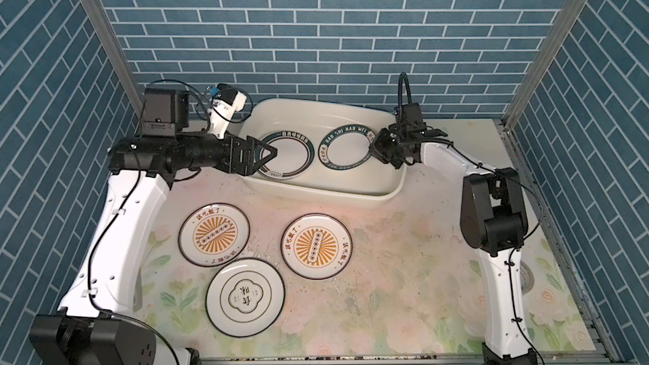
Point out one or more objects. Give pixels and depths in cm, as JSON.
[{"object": "white plate black clover outline", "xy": [244, 297], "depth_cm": 86.5}]
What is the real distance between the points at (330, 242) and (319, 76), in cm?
49.2
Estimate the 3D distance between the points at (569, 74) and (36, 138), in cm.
126.5
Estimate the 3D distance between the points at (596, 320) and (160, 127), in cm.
104.5
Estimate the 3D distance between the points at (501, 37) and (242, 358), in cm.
103.4
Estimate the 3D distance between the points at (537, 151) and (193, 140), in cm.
101.3
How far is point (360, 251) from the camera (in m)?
0.950
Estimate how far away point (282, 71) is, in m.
1.126
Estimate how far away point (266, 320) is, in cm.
83.4
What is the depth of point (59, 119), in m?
0.840
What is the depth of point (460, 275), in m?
0.908
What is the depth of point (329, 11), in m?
0.975
